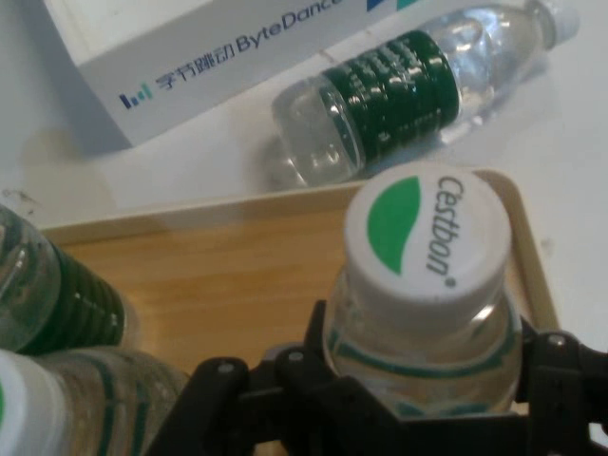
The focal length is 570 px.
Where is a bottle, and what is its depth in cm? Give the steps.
Position in the image: (435, 76)
Endpoints: (406, 33), (448, 124)
Apparent size = √((448 - 406)² + (124 - 33)²) = 100 px
True size ≈ 5.7 cm
Depth = focal length · true size / apparent size = 570 · 5.7 / 100 = 32.5 cm
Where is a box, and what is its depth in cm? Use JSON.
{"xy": [159, 61], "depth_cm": 33.3}
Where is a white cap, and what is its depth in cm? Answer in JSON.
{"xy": [41, 437], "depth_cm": 13.6}
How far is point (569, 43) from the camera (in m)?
0.379
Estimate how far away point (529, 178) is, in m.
0.343
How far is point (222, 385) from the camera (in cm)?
12.2
